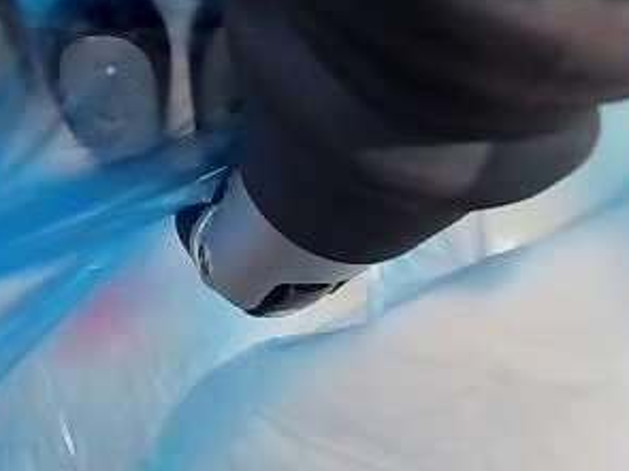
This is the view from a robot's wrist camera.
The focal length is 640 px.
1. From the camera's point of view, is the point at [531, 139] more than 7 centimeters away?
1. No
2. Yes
2
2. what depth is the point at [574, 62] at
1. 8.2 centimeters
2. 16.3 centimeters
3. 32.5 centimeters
1
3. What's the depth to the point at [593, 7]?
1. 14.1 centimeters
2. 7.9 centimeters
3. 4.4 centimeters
2
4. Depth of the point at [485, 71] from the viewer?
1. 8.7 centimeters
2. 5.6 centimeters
1
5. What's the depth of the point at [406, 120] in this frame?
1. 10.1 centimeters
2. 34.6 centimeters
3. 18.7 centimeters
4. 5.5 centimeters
1
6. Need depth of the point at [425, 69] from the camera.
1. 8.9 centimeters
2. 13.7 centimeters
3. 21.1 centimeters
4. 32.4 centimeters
1
